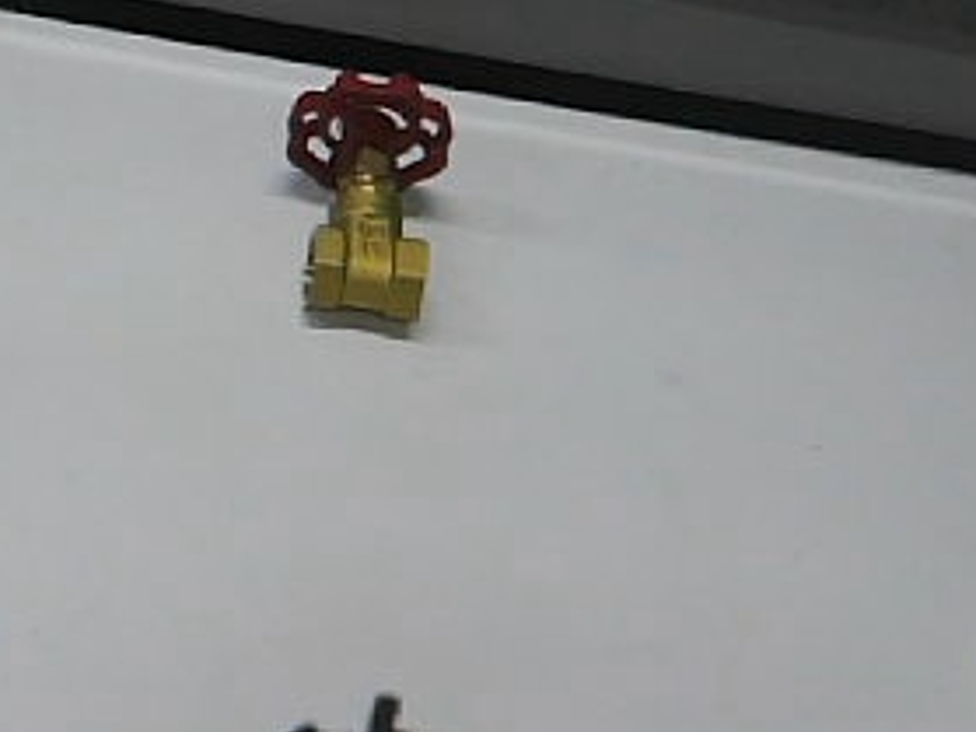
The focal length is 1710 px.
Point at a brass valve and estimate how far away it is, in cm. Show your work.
Pixel: (372, 134)
Endpoints: (346, 310), (377, 78)
Apparent span = √((377 − 346)² + (310 − 78)²) = 234 px
Physical span ≈ 7.3 cm
Distance = focal length × physical span / apparent span = 1710 × 7.3 / 234 = 53.3 cm
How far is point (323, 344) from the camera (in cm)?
49.9
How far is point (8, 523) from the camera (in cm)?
43.2
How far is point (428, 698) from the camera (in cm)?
42.2
